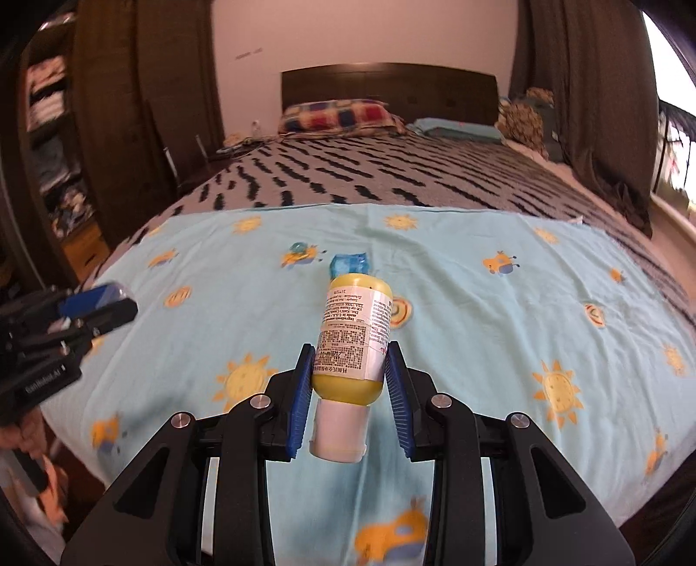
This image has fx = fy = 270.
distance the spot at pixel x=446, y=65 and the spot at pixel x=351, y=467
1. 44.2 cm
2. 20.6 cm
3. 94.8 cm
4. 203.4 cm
4. 203.4 cm
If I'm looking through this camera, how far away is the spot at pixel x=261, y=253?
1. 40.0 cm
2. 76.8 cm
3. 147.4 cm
1. 40.0 cm
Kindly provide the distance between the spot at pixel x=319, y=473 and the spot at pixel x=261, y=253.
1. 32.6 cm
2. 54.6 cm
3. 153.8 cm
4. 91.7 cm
1. 32.6 cm
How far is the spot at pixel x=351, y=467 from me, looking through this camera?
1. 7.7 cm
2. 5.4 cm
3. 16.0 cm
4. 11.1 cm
3. 16.0 cm
